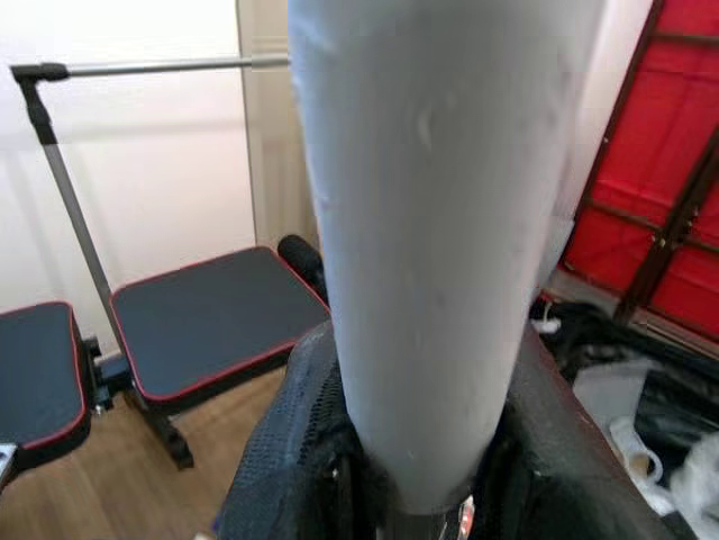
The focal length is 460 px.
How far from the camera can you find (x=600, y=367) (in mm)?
928

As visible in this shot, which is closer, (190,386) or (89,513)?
(190,386)

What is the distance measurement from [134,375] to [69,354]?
0.380 feet

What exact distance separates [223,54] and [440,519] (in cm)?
108.7

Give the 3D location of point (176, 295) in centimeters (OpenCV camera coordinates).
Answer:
(-32.1, 5.5, 79.6)

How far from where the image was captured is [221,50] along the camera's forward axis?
3.216 feet

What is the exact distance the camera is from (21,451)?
1.667ft

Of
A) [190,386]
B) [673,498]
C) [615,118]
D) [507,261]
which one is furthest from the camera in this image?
[615,118]

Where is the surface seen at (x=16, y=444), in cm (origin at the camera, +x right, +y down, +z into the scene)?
(-39.9, 21.0, 52.4)

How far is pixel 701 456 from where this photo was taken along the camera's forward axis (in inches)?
31.59

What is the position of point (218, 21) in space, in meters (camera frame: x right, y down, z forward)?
(-0.297, -0.508, 0.949)

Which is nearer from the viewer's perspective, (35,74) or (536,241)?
(536,241)

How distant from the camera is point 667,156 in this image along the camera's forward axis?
3.309ft

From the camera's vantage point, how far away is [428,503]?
66mm

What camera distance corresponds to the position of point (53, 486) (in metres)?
0.912

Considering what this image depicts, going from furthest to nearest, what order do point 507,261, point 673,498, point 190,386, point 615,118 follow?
1. point 615,118
2. point 673,498
3. point 190,386
4. point 507,261

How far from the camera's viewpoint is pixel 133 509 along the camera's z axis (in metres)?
0.888

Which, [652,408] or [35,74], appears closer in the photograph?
[35,74]

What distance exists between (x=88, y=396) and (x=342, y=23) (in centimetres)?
70.1

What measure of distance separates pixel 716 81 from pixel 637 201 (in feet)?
0.934

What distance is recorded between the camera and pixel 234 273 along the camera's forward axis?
0.851 metres

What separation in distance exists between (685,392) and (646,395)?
0.227ft

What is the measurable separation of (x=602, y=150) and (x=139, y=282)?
1.082 m
